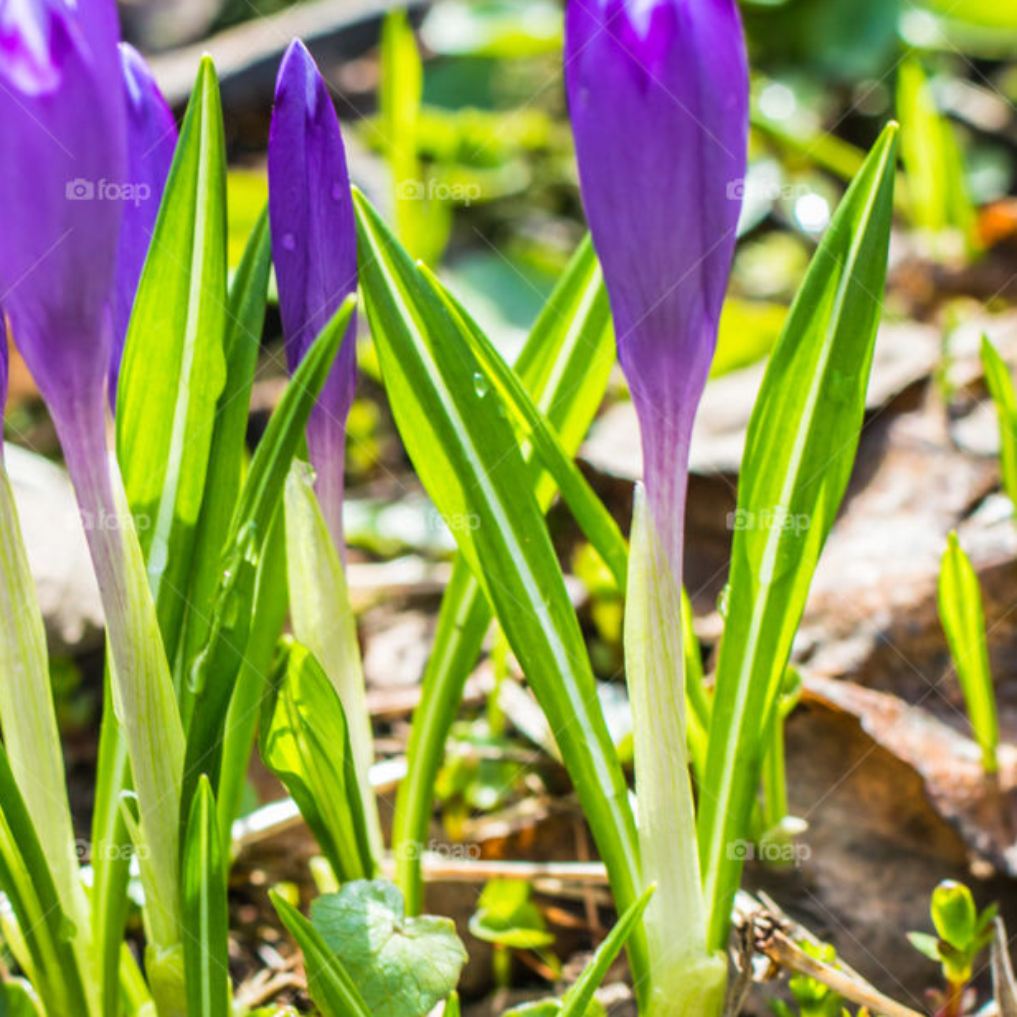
**I'd like the distance from the camera to the white flower stem base seen at (x=28, y=692). Give it in centimeters.**
20.6

**What distance separates the purple crocus flower seen at (x=661, y=170) from the white flower stem base seen at (x=28, y=692), in centimeters?**
7.1

**how far away is the striped green leaf seen at (x=788, y=507) from the camera in this shot
Give it in centimeters.**
20.5

**How far does the camera sit from the small green sprout seen at (x=969, y=648), in centimeters?**
22.7

**Is pixel (x=205, y=775) nearer the camera than pixel (x=53, y=71) is?**
No

